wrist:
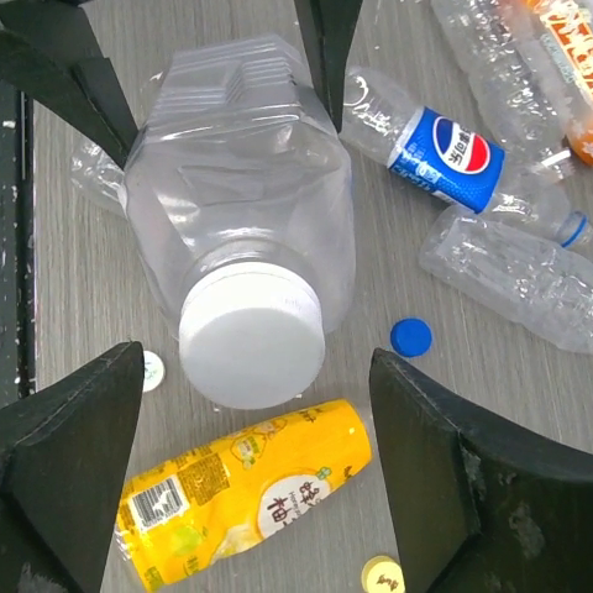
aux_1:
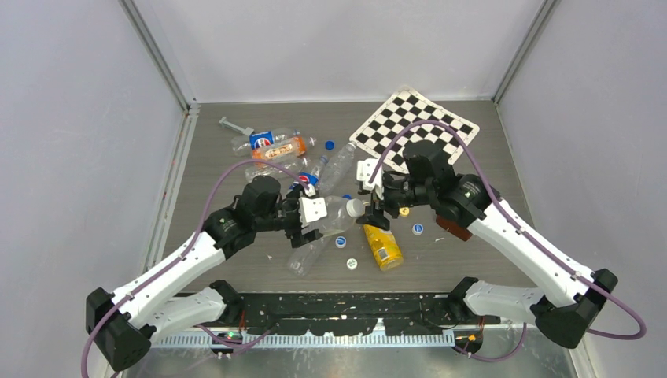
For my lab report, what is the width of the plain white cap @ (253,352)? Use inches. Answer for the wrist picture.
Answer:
About 1.5 inches
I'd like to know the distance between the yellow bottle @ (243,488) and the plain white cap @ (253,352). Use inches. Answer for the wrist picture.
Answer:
About 8.6 inches
